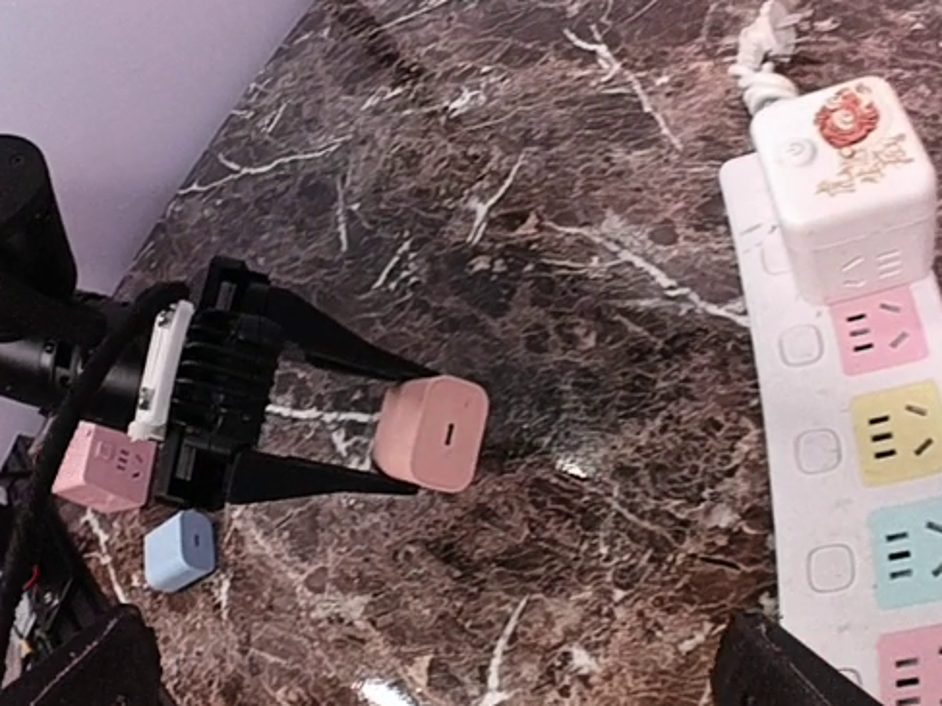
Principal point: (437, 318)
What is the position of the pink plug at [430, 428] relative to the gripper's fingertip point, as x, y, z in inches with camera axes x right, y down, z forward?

(-0.1, -0.5, 5.8)

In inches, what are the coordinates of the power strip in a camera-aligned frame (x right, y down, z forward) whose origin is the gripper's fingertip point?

(5.7, 1.1, 2.9)

